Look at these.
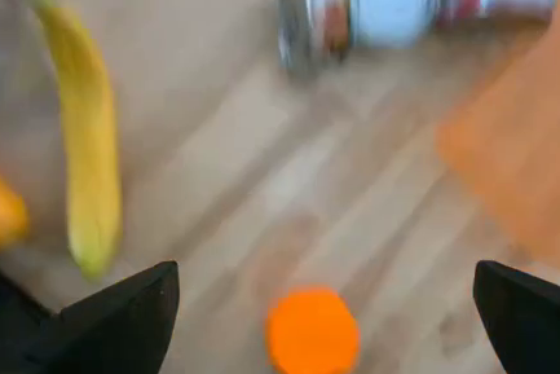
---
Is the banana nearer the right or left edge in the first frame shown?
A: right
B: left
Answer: B
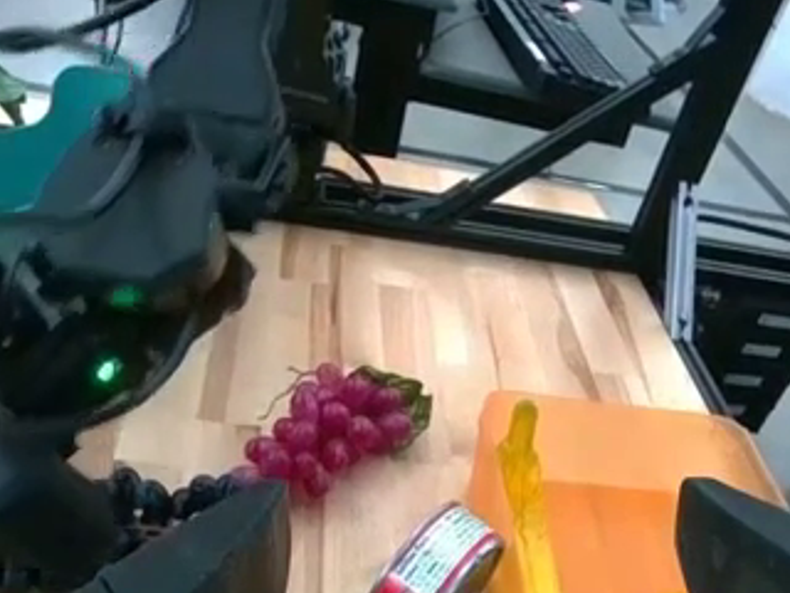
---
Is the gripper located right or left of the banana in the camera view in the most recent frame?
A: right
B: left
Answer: B
